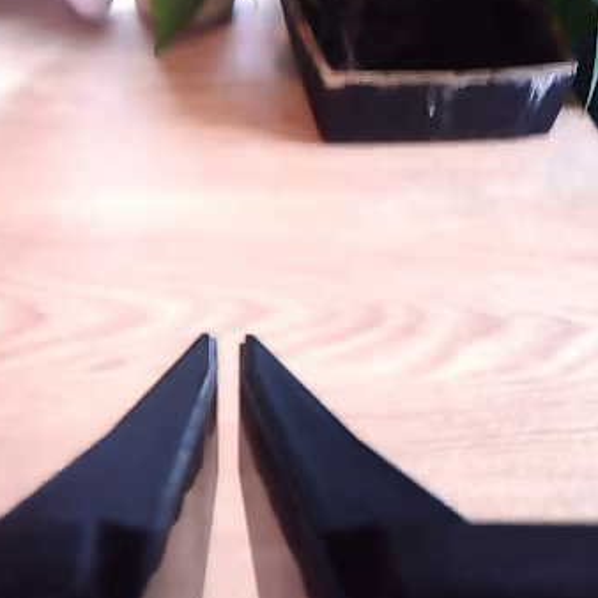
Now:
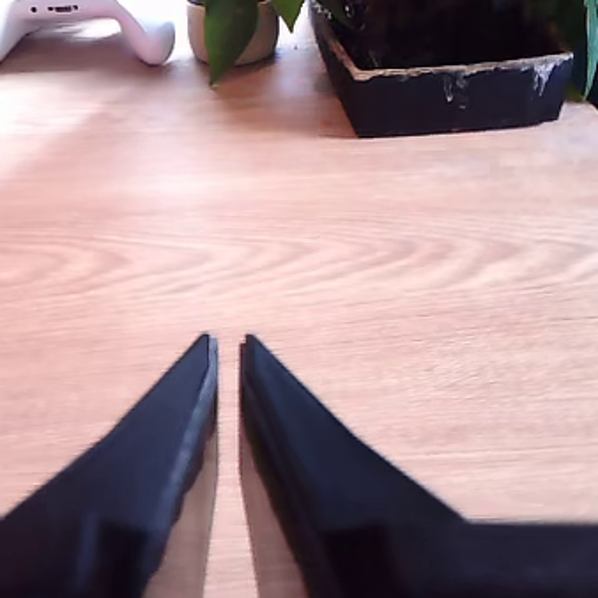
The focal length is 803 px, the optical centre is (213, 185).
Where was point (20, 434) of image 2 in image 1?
out of view
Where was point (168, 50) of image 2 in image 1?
[107, 3]
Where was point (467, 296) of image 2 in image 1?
[441, 391]
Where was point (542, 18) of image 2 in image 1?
[542, 6]
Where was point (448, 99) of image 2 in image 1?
[430, 111]
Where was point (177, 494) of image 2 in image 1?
on the gripper
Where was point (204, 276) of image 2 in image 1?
[137, 346]
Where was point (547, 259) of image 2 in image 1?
[532, 339]
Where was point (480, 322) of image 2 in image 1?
[455, 432]
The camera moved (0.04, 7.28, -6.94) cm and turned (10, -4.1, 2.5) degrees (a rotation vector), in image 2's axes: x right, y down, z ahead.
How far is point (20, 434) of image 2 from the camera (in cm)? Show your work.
In image 1: out of view, so can't triangulate
Estimated depth: about 28.9 cm
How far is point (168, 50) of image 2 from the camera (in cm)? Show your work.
In image 1: (107, 3)
Lens distortion: small
Without the rotation = (107, 3) rotated by (-10, 4.1, -2.5) degrees = (162, 150)
Shift in y = 150 - 50 = 100 px
Pixels from centre = 150 - 185 = -35 px
Depth = (focal length * move down - pixels from centre * move ahead) / shift = (803 * 7.28 - (-35) * (-6.94)) / 100 = (5845.84 - 242.9) / 100 = 5602.94 / 100 = 56.0 cm
